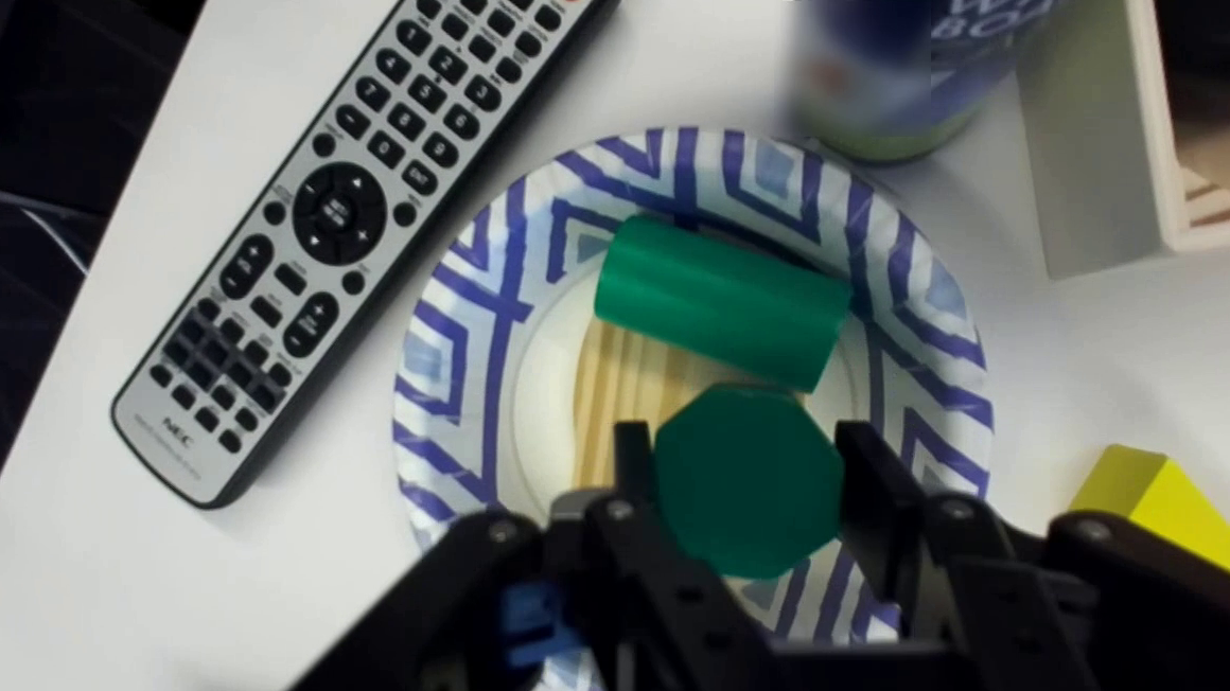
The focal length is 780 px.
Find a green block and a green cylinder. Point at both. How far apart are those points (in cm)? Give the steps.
Green block: pixel (750, 499), depth ≈ 16.1 cm
Green cylinder: pixel (724, 303), depth ≈ 19.8 cm
Gap across the image ≈ 4.4 cm
Depth gap = 19.8 - 16.1 = 3.7 cm
Total distance = √(gap across the image² + depth gap²) = √(4.4² + 3.7²) = 5.7 cm
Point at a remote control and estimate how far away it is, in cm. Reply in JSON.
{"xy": [341, 212], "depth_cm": 22.7}
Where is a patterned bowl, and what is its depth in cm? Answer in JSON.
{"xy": [453, 403], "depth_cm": 21.6}
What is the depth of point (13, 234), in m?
1.200
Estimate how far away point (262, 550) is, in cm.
25.9
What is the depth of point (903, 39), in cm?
13.5
